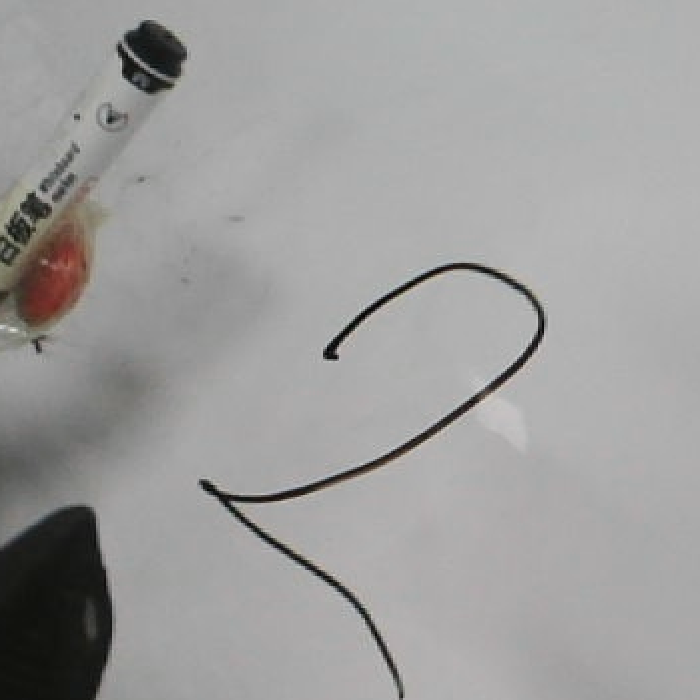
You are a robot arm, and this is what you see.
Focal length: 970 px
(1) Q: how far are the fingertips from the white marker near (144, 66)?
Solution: Approximately 15.4 cm.
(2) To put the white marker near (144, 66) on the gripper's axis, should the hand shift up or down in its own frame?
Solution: Up.
